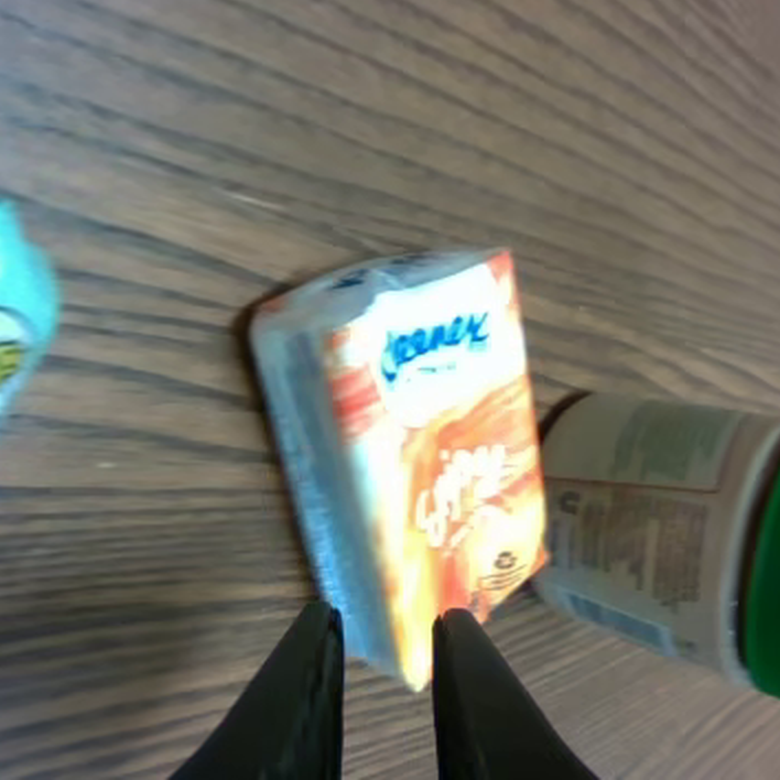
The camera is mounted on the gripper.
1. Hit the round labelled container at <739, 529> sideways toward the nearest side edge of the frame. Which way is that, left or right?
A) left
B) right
B)
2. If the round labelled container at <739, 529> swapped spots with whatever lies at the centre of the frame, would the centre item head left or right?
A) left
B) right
B)
